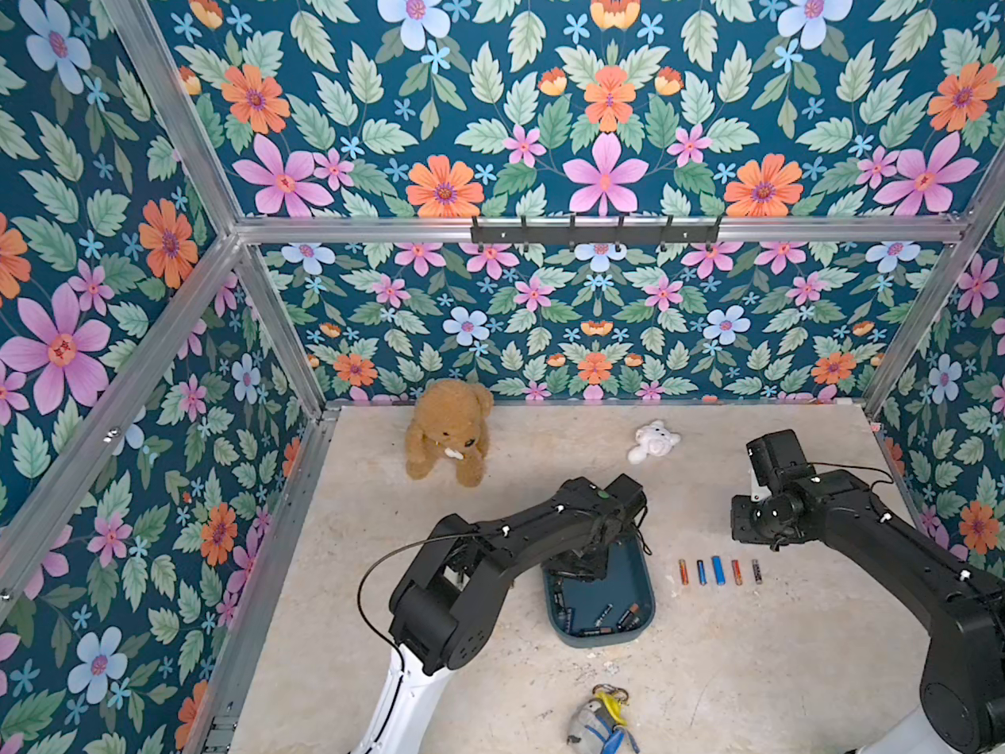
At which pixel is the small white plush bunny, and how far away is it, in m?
(652, 438), 1.127 m
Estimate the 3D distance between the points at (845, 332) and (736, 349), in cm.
21.0
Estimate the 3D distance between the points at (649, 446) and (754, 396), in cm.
31.3
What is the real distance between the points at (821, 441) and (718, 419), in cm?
21.2
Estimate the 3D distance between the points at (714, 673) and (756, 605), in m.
0.141
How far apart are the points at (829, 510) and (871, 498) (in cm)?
4.8
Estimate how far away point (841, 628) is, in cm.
92.6
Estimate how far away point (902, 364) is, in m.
1.162
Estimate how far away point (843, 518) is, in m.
0.603
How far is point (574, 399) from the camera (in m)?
1.261
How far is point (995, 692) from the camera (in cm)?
45.3
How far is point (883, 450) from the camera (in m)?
1.215
